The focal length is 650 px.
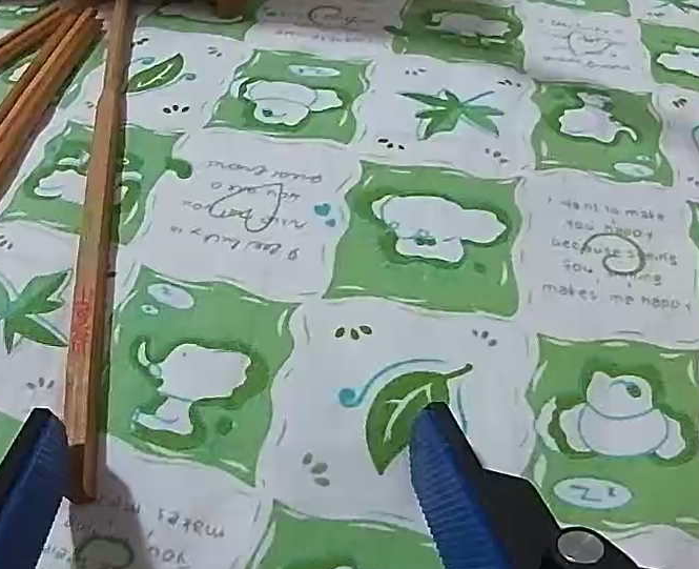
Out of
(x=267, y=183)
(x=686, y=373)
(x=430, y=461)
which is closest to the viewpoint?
(x=430, y=461)

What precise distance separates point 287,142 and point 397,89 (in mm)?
40

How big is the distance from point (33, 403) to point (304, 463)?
0.201 feet

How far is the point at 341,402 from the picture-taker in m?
0.132

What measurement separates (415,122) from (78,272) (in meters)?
0.102

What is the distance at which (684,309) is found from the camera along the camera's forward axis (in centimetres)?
14.5

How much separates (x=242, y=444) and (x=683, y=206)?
0.133 metres

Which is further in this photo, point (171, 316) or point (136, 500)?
point (171, 316)

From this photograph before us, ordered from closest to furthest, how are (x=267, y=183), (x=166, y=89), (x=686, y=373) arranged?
(x=686, y=373) < (x=267, y=183) < (x=166, y=89)

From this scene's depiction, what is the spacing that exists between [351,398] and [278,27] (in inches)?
5.60

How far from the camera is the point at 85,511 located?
11.6 centimetres

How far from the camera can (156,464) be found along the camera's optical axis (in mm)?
122

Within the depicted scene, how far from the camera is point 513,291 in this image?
0.148 metres

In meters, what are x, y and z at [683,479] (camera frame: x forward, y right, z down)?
(0.121, 0.073, 0.041)

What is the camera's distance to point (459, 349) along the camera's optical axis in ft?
0.459

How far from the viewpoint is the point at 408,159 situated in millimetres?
174

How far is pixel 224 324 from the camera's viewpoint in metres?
0.143

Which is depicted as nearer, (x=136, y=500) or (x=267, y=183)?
(x=136, y=500)

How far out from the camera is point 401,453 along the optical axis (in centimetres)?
12.6

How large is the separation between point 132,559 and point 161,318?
0.183 feet

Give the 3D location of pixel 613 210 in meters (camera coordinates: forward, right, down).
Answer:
(0.163, 0.072, -0.019)

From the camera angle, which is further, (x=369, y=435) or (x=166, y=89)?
(x=166, y=89)

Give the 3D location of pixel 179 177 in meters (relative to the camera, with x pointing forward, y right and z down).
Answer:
(0.170, -0.046, -0.029)
